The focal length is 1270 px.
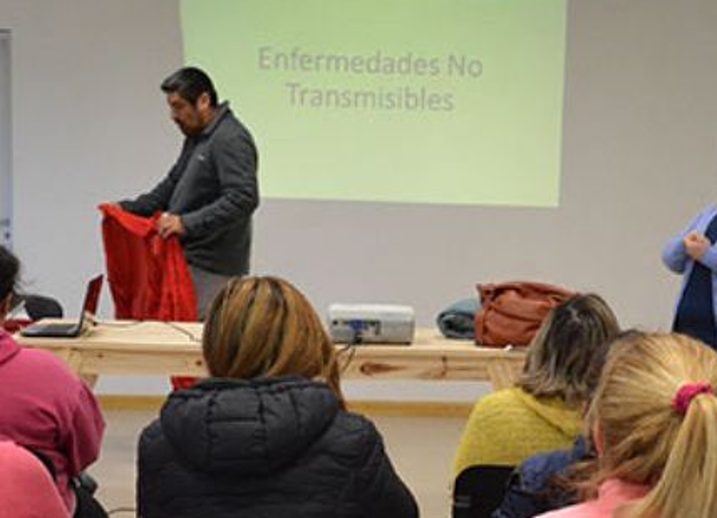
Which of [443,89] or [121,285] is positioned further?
[443,89]

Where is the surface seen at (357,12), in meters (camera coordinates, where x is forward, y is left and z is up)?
(7.12, 0.00, 1.36)

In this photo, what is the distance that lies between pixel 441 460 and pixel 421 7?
254 centimetres

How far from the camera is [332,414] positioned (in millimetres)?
2196

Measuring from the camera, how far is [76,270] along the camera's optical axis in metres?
7.29

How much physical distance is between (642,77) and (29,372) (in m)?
5.07

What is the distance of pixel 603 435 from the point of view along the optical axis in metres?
1.59

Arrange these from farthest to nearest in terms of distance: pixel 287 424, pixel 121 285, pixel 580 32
1. pixel 580 32
2. pixel 121 285
3. pixel 287 424

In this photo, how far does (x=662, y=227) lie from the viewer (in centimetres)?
720

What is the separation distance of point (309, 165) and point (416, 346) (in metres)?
2.95

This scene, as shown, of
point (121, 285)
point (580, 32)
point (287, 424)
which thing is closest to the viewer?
point (287, 424)

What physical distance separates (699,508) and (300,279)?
5.88 metres

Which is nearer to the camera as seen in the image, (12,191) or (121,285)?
(121,285)

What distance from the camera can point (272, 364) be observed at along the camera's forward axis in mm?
2381

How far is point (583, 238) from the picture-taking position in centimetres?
722

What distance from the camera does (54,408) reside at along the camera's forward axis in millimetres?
2798

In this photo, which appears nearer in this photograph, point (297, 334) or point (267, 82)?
point (297, 334)

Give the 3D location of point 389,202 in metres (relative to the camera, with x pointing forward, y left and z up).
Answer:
(7.25, -0.18, 0.32)

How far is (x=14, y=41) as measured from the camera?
7.19 meters

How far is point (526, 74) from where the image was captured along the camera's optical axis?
23.5ft

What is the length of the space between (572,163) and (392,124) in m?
1.04

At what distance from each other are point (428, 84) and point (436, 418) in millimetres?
1916

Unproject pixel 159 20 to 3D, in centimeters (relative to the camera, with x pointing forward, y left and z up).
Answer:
(717, 108, 130)
